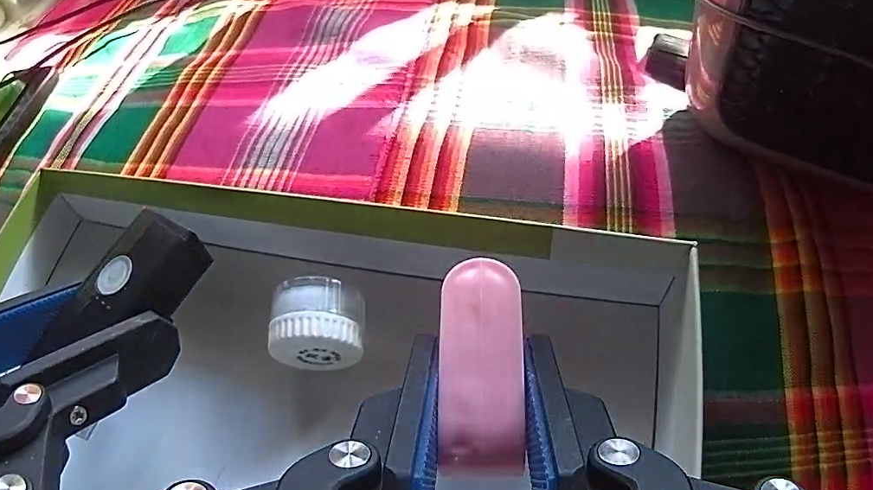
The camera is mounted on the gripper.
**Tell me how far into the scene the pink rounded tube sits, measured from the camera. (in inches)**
around 4.0 inches

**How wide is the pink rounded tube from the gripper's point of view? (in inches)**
around 0.7 inches

